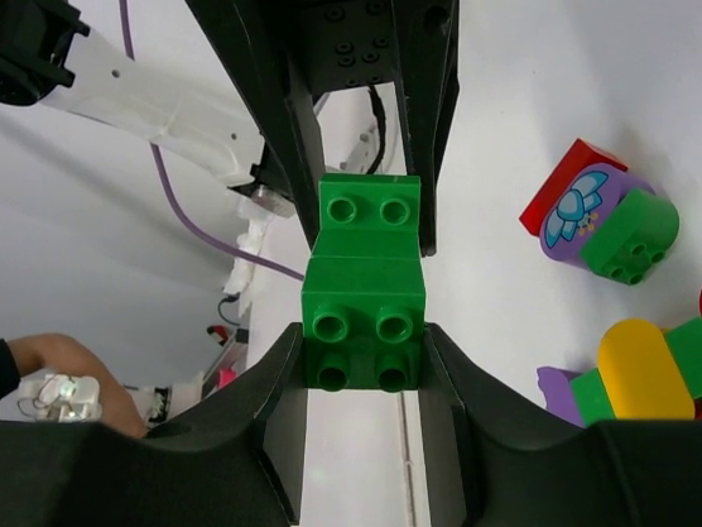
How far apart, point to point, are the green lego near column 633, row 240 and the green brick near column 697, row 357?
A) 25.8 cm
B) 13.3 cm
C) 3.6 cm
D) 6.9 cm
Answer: D) 6.9 cm
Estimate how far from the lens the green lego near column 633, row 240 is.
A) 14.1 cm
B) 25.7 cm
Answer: B) 25.7 cm
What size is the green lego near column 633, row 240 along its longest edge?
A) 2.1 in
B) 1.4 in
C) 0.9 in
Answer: A) 2.1 in
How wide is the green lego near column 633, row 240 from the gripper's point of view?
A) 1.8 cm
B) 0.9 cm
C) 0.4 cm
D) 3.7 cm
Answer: D) 3.7 cm
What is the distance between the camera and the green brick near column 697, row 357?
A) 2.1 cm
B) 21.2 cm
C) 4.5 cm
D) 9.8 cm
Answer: B) 21.2 cm
